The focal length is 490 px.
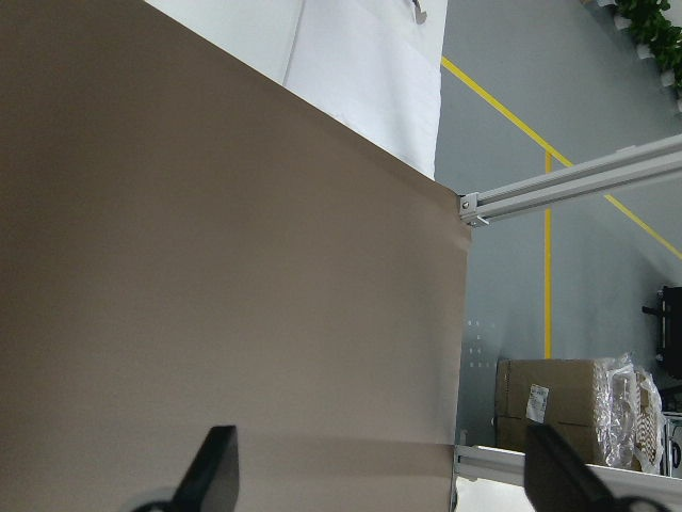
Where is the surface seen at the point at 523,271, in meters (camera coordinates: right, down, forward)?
(0.772, 0.074, 2.098)

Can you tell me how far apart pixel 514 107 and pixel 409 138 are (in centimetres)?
173.3

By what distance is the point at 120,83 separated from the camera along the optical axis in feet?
1.210

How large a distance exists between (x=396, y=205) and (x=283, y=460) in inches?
11.16

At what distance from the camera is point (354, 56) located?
0.609 m

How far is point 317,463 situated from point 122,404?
0.183m

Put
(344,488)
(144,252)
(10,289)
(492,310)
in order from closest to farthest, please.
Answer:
(10,289), (144,252), (344,488), (492,310)

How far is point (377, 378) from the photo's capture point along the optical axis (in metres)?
0.497

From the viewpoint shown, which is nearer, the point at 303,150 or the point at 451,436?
the point at 303,150

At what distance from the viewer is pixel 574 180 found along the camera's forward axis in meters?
0.507

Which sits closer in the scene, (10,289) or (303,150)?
(10,289)

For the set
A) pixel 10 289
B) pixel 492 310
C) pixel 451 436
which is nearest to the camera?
pixel 10 289

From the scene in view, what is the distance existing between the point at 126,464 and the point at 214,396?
75mm

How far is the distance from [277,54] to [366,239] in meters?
0.223

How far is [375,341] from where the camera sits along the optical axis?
50.1 centimetres

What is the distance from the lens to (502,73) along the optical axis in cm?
216.6

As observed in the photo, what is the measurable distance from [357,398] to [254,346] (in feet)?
0.416

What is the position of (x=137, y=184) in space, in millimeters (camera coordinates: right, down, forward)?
(-151, -52, 365)

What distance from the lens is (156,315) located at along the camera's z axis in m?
0.362

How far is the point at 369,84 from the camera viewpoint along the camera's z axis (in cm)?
62.1

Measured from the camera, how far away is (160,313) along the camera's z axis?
0.364 meters

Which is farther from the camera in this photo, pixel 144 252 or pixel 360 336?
pixel 360 336

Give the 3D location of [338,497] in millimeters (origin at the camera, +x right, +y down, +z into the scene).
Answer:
(-4, 222, 449)
